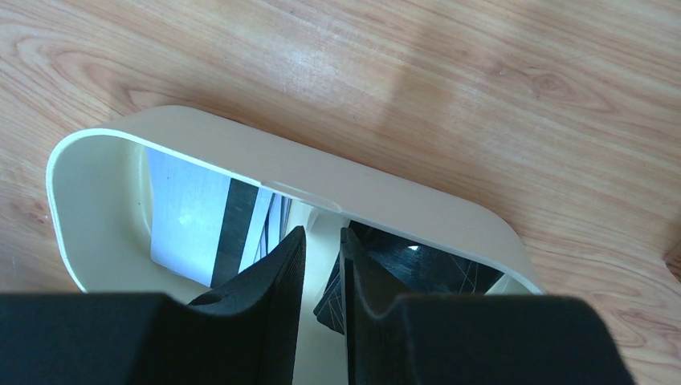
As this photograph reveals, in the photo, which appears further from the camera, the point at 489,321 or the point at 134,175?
the point at 134,175

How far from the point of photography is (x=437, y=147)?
0.432 feet

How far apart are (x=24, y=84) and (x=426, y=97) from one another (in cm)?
18.5

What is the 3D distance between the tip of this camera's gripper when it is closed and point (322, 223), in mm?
10

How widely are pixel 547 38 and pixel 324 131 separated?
8.2cm

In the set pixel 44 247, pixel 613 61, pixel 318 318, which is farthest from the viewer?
pixel 44 247

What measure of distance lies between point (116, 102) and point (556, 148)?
183mm

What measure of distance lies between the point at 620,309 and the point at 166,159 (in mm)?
204

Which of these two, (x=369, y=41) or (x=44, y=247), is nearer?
(x=369, y=41)

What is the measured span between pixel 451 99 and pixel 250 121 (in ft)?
0.26

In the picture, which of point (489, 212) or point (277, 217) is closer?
point (489, 212)

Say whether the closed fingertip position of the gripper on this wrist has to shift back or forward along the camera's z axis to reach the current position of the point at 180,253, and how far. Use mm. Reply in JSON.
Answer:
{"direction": "forward", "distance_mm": 24}

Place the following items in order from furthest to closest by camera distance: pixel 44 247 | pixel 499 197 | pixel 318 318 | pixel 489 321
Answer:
pixel 44 247 > pixel 318 318 > pixel 499 197 > pixel 489 321

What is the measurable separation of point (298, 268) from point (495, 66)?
0.314 ft

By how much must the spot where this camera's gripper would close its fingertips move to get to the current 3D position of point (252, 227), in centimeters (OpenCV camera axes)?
(-3.2, -0.3, 0.6)

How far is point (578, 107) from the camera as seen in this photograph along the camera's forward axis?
0.12 metres

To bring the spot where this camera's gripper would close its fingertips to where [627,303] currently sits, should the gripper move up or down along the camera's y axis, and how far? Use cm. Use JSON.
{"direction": "down", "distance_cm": 2.8}

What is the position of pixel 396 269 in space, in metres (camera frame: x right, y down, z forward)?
(0.025, 0.033, 0.144)

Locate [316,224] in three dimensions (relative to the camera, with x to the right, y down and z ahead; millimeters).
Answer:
(-9, 16, 159)

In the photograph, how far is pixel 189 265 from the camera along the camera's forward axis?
6.90 inches

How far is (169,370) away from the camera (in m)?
0.04

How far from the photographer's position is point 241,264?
16.7 centimetres

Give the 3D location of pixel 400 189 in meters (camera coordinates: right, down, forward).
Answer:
(0.023, 0.000, 0.124)

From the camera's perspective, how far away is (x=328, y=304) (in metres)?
0.17

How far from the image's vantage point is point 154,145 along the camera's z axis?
0.351 feet

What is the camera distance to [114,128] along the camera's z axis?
0.11 m

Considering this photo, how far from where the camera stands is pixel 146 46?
0.458 feet
